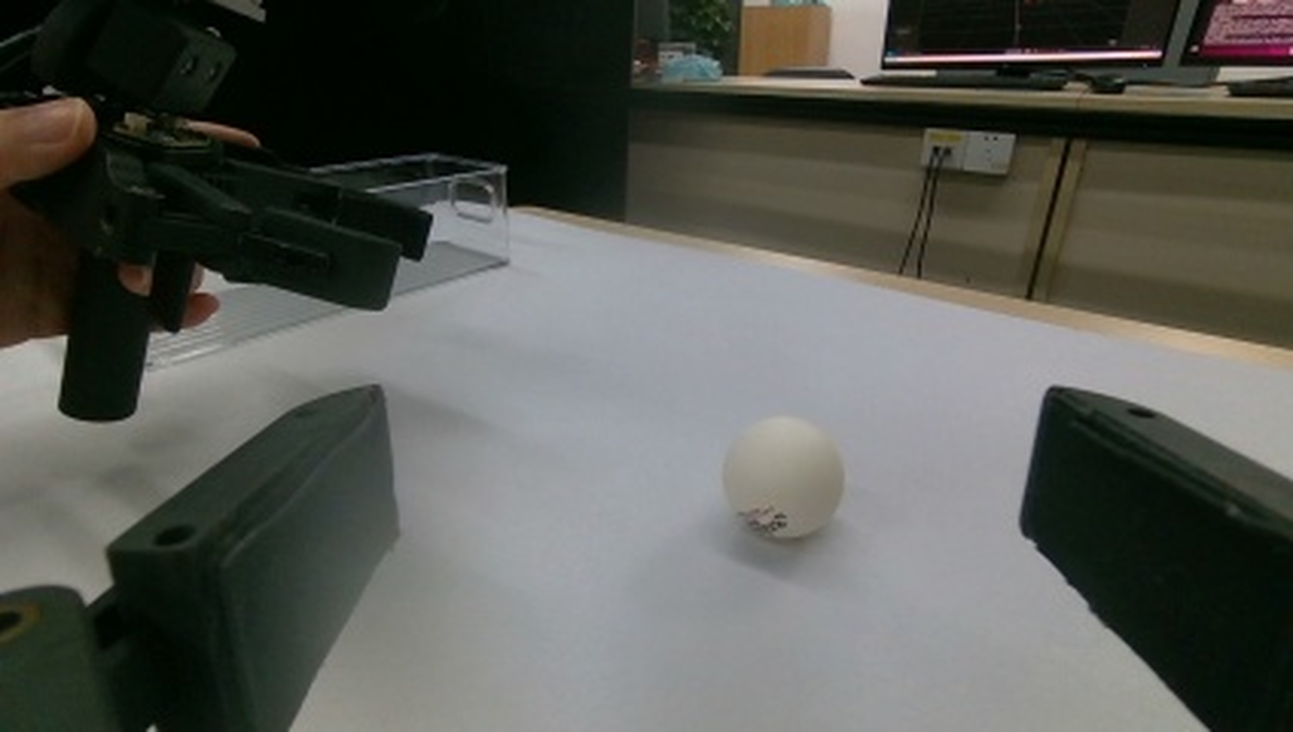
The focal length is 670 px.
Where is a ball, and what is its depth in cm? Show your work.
Position in the image: (785, 477)
Opposite edges: (783, 416), (783, 538)
Size in the image = 538 - 416 = 122 px
Actual size ~ 3.9 cm
Distance from the camera = focal length * actual size / size in the image = 670 * 3.9 / 122 = 21.4 cm
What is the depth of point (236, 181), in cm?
25.2
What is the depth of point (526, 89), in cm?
121.4
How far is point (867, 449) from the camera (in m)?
0.274
